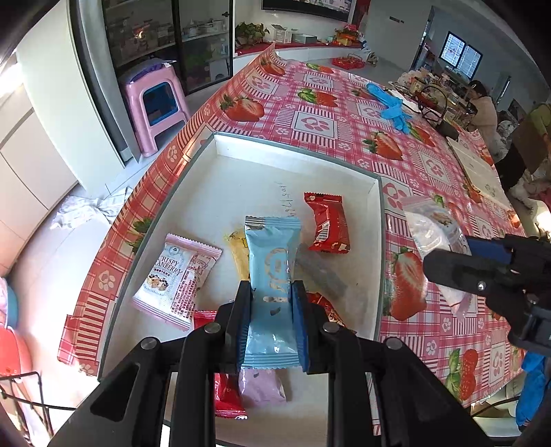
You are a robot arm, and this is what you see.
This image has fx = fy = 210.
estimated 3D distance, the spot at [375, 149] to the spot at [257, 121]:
0.20 metres.
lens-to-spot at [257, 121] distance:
0.30 metres.
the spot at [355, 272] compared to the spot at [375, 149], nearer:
The spot at [355, 272].
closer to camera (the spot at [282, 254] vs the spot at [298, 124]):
The spot at [282, 254].
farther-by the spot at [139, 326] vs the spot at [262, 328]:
0.05 metres.
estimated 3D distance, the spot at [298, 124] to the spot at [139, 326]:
0.34 metres.
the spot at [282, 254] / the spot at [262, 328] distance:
0.04 metres.
